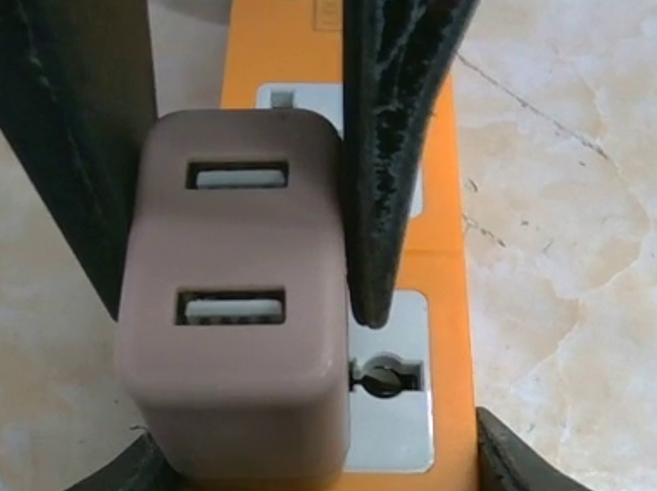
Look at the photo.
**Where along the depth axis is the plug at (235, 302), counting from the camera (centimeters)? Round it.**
About 8 cm from the camera.

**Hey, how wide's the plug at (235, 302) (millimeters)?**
About 25 mm.

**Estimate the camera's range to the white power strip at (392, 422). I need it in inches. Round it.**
Roughly 5 in.

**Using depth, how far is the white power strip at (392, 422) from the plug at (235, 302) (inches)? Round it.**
That's roughly 2 in.

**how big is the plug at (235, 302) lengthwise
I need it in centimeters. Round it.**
It's 5 cm long.

